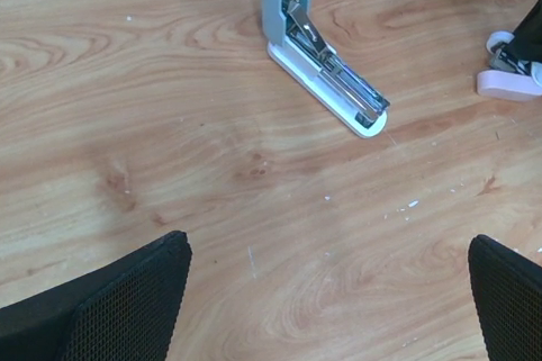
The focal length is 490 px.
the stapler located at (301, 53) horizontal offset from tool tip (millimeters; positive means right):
-22
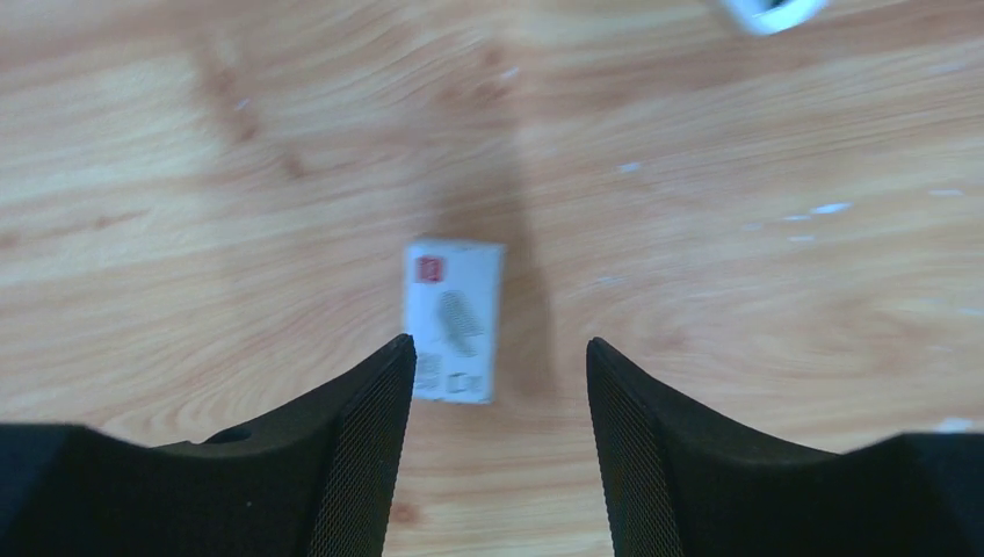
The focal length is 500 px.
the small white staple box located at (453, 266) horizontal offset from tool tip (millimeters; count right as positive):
-15
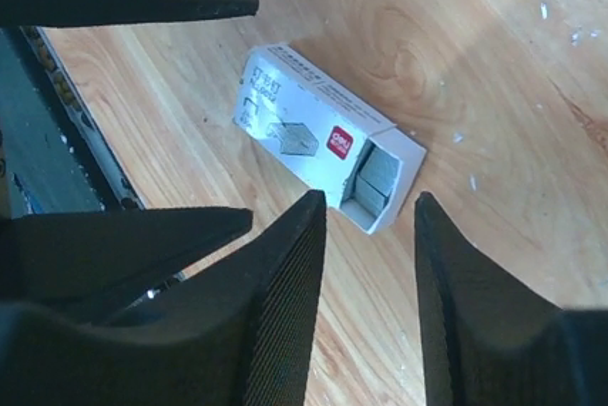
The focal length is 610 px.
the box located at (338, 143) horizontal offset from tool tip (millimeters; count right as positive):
-11
